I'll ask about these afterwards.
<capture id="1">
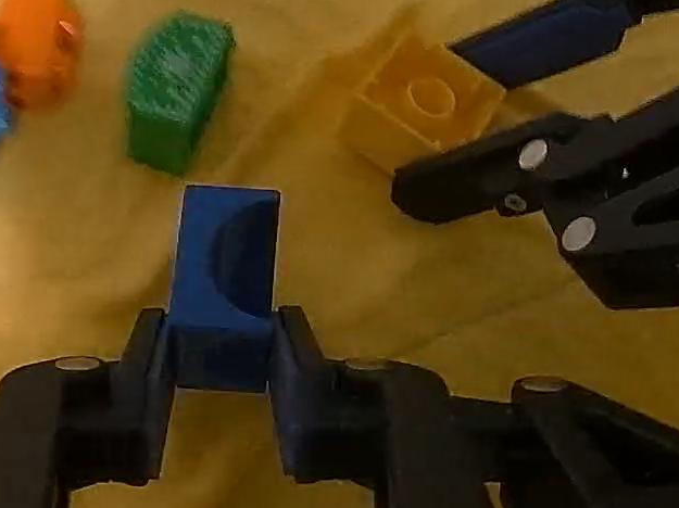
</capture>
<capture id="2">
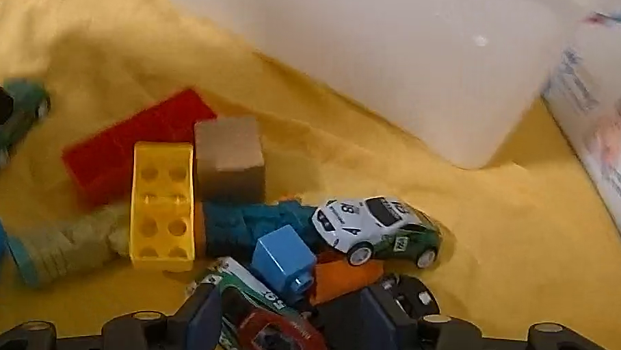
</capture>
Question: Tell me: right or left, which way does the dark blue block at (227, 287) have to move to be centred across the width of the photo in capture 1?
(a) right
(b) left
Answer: a

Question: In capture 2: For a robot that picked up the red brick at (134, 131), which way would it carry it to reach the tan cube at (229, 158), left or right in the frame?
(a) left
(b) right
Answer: b

